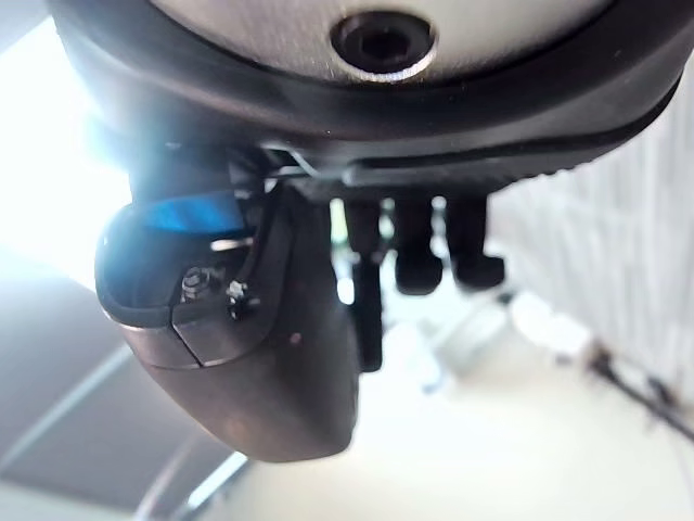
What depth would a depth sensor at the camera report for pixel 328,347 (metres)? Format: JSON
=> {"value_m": 0.073}
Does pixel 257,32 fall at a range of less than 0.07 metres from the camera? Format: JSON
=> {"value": true}
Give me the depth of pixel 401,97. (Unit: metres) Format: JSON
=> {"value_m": 0.049}
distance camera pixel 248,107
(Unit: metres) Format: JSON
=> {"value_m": 0.046}
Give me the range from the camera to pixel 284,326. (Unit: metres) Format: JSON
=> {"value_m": 0.060}
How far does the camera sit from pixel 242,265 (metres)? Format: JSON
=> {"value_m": 0.057}
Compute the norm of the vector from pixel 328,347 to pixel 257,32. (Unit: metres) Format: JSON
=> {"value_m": 0.058}
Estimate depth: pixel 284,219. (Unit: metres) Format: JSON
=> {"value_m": 0.064}
